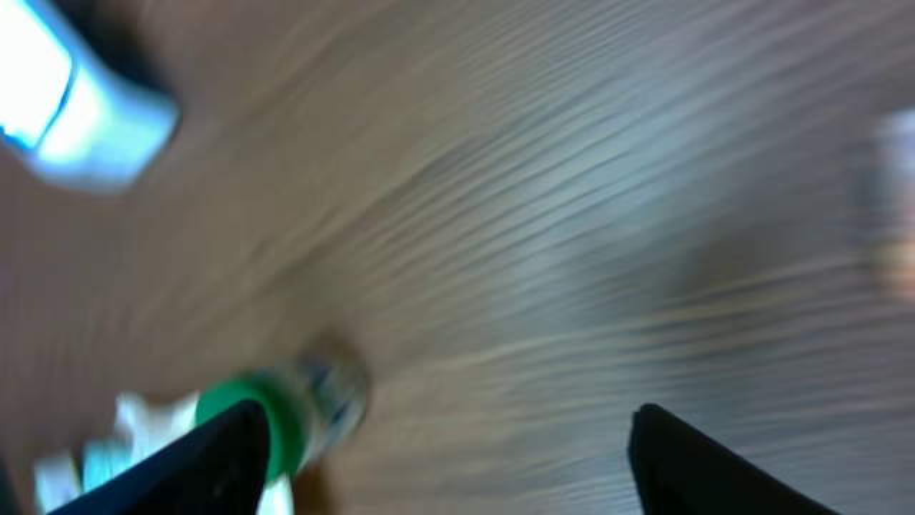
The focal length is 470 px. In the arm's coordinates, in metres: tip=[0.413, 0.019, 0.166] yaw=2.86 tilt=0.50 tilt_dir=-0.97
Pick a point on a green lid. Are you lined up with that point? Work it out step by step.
Green lid: at (255, 388)
Where the gripper would land: (576, 285)
Gap right in the picture ≈ -0.158 m
Gap up in the picture ≈ -0.056 m
Picture right, in the arm's axes = (cos(yaw), sin(yaw)) = (cos(2.86), sin(2.86)) = (-0.961, 0.278)
Picture up, in the arm's axes = (-sin(yaw), cos(yaw)) = (-0.278, -0.961)
Move = gap right × picture right + gap up × picture up = -0.158 × (-0.961, 0.278) + (-0.056) × (-0.278, -0.961) = (0.167, 0.010) m
Target = tip + move = (0.413, 0.019) + (0.167, 0.010) = (0.580, 0.029) m
Distance to move = √(0.167² + 0.010²) = 0.167 m
Lined up (within 0.02 m)? 0.167 ≥ 0.02, so no
